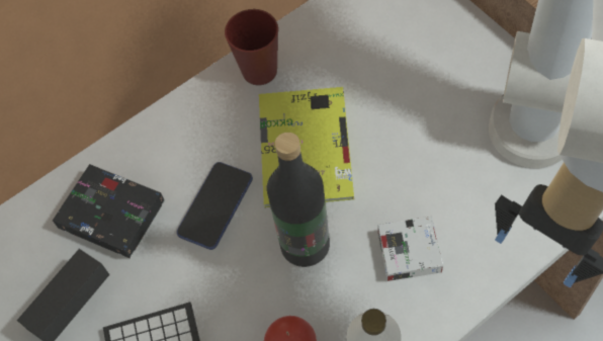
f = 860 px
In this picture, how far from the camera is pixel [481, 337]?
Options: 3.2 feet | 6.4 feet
6.4 feet

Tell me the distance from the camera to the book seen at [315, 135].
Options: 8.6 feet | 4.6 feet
4.6 feet

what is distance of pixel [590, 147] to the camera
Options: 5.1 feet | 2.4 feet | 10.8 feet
2.4 feet

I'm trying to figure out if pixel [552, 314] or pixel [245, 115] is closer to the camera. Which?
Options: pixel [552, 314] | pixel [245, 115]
pixel [245, 115]

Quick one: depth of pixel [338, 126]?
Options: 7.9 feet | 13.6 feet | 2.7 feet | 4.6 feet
4.6 feet

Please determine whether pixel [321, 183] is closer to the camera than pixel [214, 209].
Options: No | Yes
Yes

